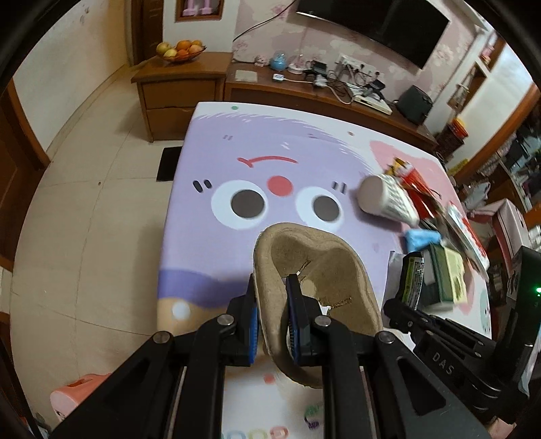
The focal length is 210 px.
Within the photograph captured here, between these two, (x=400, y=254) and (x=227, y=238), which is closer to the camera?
(x=227, y=238)

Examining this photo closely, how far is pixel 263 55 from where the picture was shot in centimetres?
104.9

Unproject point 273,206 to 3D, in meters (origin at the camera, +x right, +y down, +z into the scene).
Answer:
(0.005, -0.026, 0.246)

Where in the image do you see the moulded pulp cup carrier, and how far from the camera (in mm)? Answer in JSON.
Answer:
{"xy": [314, 270], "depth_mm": 149}

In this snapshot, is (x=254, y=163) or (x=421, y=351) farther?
(x=254, y=163)

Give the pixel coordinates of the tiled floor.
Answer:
[85, 203]

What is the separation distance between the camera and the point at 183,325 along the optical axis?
0.169 m

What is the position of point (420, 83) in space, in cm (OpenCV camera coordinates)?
(131.4, -125.6, 110.7)

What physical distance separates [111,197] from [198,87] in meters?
0.722

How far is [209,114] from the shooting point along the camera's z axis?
0.303 meters

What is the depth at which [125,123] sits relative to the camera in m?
1.125

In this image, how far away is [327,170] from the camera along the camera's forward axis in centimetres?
29.5

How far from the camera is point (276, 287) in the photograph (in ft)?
0.335

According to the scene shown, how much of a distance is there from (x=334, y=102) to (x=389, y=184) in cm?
106.3

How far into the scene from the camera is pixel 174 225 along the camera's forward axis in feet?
0.689

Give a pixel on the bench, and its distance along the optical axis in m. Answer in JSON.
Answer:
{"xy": [203, 236], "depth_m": 0.212}

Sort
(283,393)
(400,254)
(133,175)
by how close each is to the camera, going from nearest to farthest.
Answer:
(283,393) < (400,254) < (133,175)

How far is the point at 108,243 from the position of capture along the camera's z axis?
770 millimetres

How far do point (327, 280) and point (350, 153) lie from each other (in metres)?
0.270

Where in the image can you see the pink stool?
(74, 398)

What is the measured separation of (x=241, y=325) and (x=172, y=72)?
1087 mm
